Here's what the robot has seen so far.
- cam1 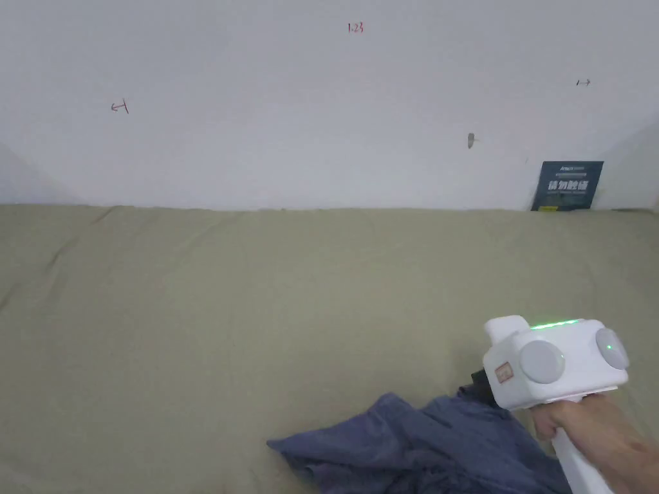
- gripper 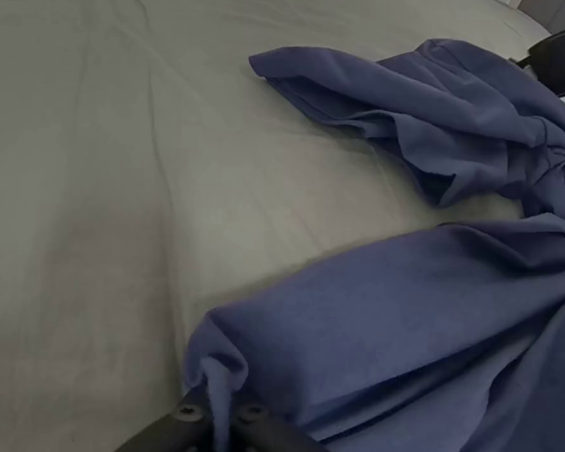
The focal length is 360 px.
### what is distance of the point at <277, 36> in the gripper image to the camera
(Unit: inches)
8.5

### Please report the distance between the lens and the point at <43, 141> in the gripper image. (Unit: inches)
4.7

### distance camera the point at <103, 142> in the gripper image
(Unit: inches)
5.1

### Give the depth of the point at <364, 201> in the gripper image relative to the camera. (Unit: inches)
6.6

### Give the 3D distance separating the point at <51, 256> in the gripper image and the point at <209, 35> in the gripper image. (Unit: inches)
6.2

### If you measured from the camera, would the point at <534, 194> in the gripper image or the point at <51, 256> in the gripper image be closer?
point at <51, 256> in the gripper image

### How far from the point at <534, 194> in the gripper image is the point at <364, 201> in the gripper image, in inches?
6.4

